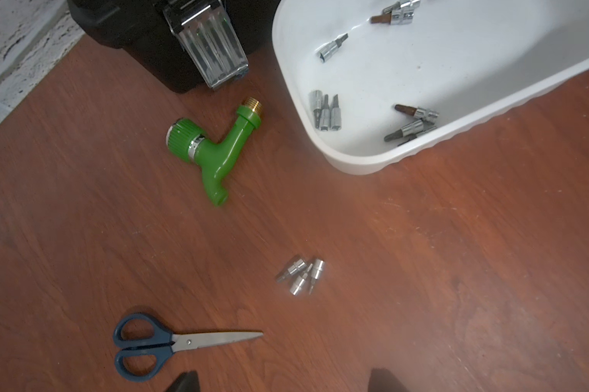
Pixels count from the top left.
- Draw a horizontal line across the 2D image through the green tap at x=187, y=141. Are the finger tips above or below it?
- Below.
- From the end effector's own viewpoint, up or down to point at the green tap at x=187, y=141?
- Up.
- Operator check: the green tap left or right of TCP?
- Left.
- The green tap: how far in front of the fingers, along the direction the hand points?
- 212 millimetres.
